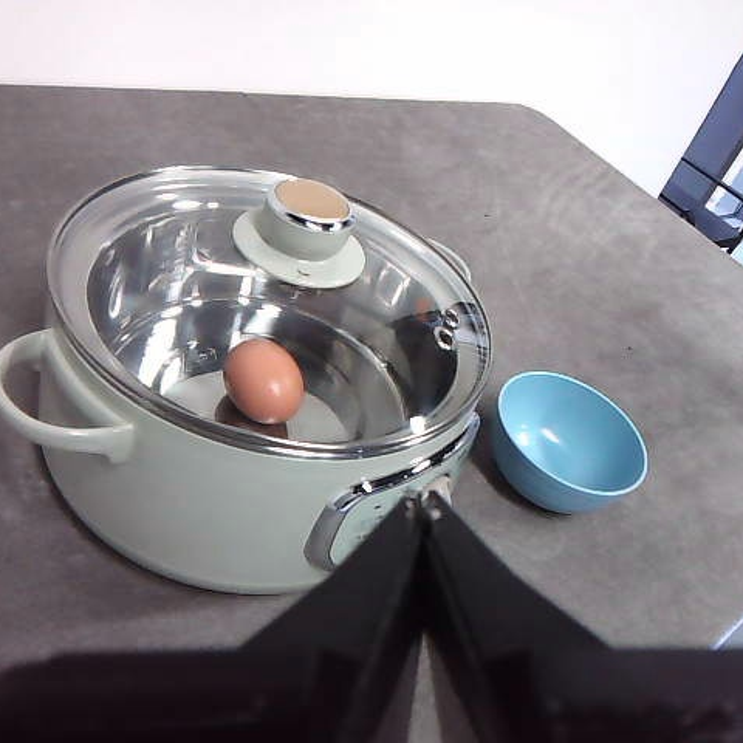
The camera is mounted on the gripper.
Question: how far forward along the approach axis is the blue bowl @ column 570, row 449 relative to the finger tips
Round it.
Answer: roughly 38 cm

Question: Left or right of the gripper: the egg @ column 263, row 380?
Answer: left

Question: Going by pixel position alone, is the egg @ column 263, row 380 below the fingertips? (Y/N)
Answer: N

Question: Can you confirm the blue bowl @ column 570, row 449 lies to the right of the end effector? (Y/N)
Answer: Y

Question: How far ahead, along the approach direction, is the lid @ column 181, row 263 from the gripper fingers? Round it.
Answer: roughly 32 cm

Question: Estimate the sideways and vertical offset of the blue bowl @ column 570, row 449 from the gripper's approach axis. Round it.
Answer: right by 12 cm; down by 18 cm

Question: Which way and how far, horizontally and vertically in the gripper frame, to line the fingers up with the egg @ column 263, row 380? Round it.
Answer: left by 9 cm; down by 8 cm

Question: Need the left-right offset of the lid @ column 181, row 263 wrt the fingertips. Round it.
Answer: left by 15 cm

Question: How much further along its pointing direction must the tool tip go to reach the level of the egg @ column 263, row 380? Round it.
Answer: roughly 27 cm

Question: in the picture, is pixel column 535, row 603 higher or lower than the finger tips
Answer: lower

